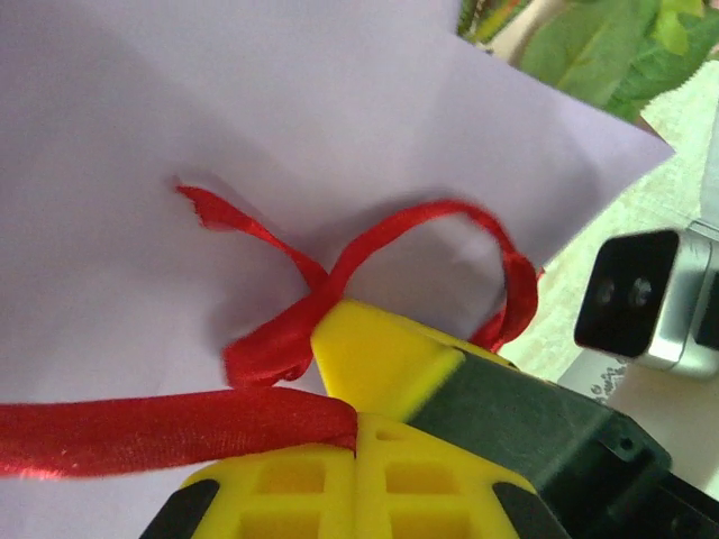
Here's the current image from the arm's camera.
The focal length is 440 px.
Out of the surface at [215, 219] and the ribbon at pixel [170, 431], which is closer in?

the ribbon at pixel [170, 431]

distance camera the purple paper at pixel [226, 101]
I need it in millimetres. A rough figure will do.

125 mm

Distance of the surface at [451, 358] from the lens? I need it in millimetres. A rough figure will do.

99 mm

